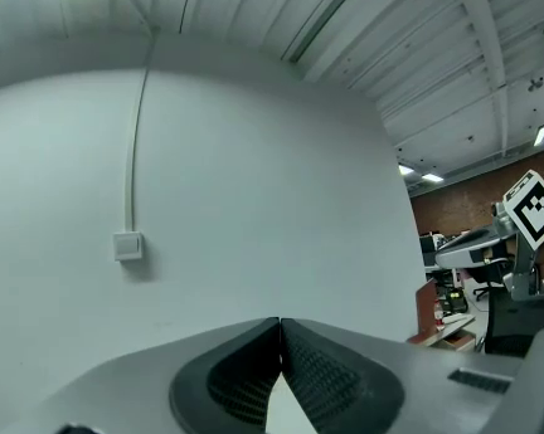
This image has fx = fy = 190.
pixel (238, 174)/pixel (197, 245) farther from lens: pixel (238, 174)
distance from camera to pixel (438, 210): 466.7 cm
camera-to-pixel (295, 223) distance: 88.5 cm
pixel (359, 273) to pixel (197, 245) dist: 86.7 cm
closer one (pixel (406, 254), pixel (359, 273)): pixel (359, 273)
